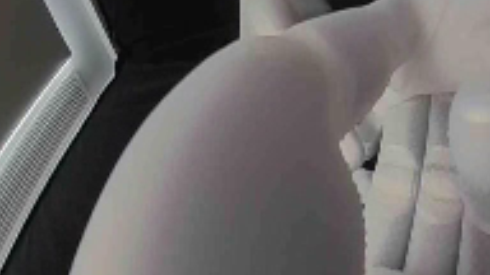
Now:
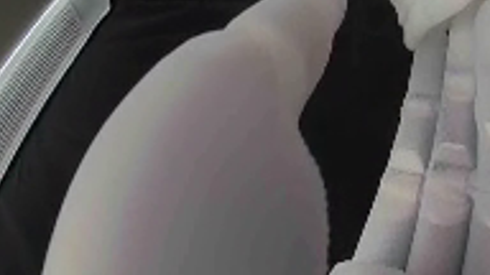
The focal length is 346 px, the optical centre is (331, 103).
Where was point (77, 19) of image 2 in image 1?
[83, 87]
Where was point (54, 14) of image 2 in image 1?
[61, 81]
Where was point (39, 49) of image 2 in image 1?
[46, 118]
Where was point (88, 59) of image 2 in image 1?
[94, 127]
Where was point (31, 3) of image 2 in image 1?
[37, 73]
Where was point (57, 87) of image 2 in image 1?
[65, 156]
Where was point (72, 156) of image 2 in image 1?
[81, 225]
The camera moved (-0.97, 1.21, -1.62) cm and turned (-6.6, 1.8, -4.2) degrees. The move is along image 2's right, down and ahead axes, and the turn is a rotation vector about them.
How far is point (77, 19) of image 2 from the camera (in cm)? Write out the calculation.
Same point in image 1: (83, 87)
Lens distortion: too large to triangulate
Depth by eye: about 118.0 cm
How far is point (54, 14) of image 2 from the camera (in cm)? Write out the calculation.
Same point in image 1: (61, 81)
Lens distortion: too large to triangulate
Depth by eye: about 107.4 cm
